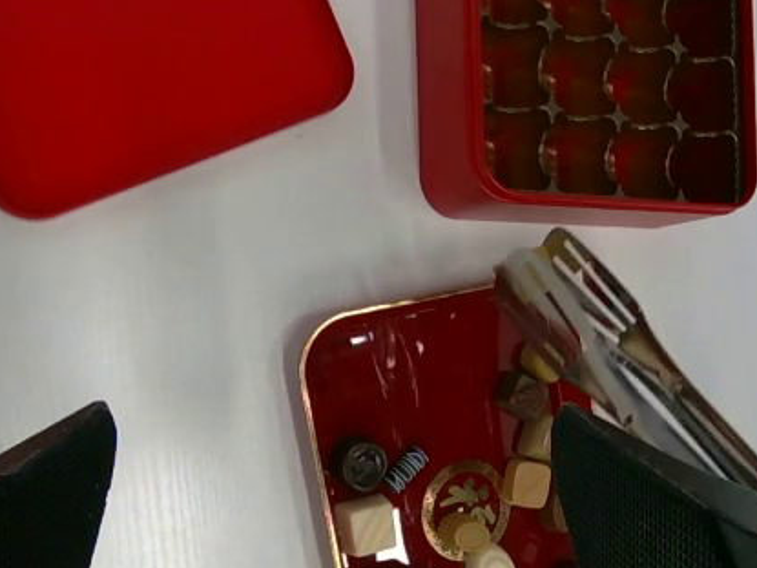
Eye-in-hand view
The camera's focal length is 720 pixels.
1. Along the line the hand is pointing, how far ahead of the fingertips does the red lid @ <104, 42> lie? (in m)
Approximately 0.228 m
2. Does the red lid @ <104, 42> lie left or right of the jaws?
Left
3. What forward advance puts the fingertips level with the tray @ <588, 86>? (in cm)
Approximately 25.4 cm
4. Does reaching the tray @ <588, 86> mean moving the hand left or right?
Right
